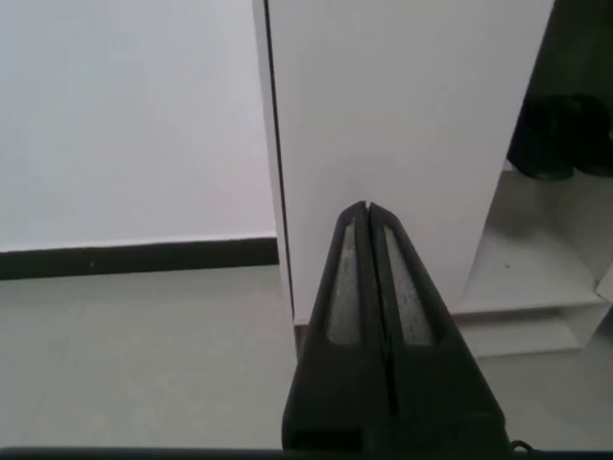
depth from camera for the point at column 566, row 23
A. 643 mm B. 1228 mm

A

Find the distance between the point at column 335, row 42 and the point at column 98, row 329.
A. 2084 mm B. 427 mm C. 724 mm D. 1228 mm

C

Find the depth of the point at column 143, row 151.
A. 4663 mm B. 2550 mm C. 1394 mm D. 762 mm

D

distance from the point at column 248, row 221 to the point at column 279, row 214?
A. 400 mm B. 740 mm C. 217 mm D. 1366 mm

A

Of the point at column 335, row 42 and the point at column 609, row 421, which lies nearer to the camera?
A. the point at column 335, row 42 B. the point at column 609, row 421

A

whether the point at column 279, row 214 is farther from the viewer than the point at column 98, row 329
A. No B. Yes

A

